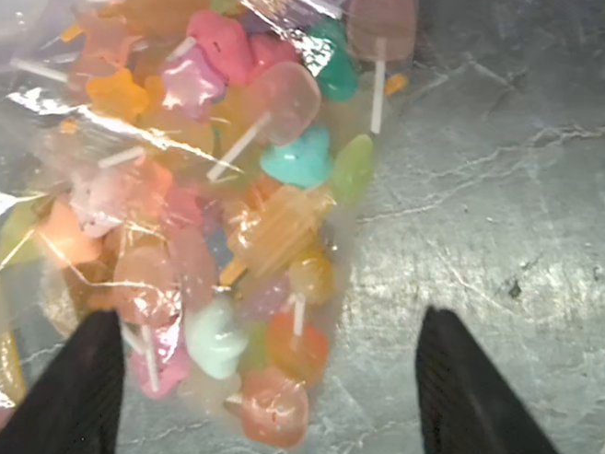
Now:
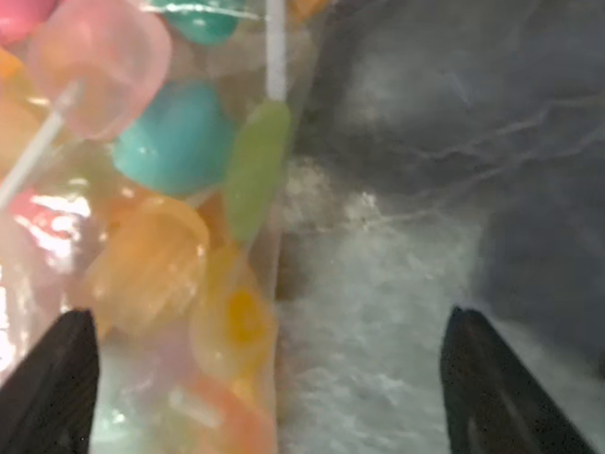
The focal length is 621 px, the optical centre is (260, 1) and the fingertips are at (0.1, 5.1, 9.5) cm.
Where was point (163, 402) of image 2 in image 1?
[255, 329]
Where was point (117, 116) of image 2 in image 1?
[294, 131]
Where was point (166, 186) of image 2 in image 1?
[292, 180]
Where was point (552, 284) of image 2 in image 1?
[494, 243]
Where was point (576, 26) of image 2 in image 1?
[513, 112]
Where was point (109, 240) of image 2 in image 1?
[254, 211]
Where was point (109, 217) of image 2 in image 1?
[255, 196]
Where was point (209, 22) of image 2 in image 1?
[339, 90]
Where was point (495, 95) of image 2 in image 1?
[473, 143]
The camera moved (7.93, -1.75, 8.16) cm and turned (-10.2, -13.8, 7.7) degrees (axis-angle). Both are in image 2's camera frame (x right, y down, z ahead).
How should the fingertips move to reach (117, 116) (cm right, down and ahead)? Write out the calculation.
In image 1: (294, 131)
Lens distortion: small
With the camera's turn undone = (294, 131) rotated by (10.2, 13.8, -7.7) degrees = (457, 6)
Shift in x = 457 - 117 = 340 px
Pixels from centre = 457 - 260 = 197 px
Depth = (focal length * move right - pixels from centre * move ahead) / shift = (621 * 7.93 - 197 * 8.16) / 340 = (4924.53 - 1607.52) / 340 = 3317.01 / 340 = 9.8 cm
Right of the camera = (x - centre x) * depth / focal length = (117 - 260) * 9.8 / 621 = -2.3 cm
Down from the camera = (y - centre y) * depth / focal length = (116 - 1) * 9.8 / 621 = 1.8 cm
From the fingertips = (right, down, depth) - fingertips = (-2.3, 1.8, 9.8) - (0.1, 5.1, 9.5) = (-2.4, -3.3, 0.3) cm
If I closed now, would that point be between the fingertips? no
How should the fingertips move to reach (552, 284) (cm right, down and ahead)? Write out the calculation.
In image 1: (494, 243)
Lens distortion: small
With the camera's turn undone = (494, 243) rotated by (10.2, 13.8, -7.7) degrees = (695, 100)
Shift in y = 100 - 284 = -184 px
Pixels from centre = 100 - 1 = 99 px
Depth = (focal length * move down - pixels from centre * move ahead) / shift = (621 * (-1.75) - 99 * 8.16) / (-184) = (-1086.75 - 807.84) / (-184) = -1894.59 / (-184) = 10.3 cm
Right of the camera ~ 4.9 cm
Down from the camera ~ 4.4 cm
From the fingertips = (right, down, depth) - fingertips = (4.9, 4.4, 10.3) - (0.1, 5.1, 9.5) = (4.8, -0.7, 0.8) cm
If I closed now, would that point be between the fingertips? maybe
